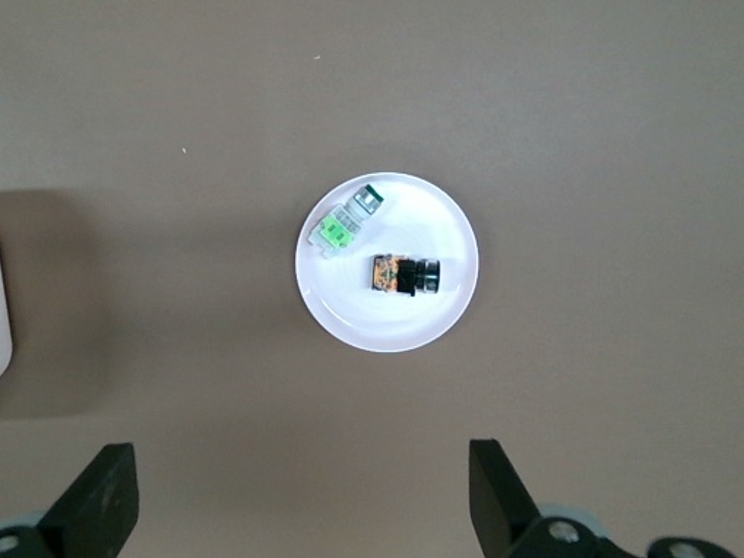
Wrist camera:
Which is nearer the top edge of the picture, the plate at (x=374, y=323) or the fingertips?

The plate at (x=374, y=323).

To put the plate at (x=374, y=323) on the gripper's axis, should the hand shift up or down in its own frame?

down

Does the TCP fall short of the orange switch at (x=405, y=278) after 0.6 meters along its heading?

Nope.

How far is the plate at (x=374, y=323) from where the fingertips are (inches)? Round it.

17

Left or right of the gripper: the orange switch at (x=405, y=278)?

right

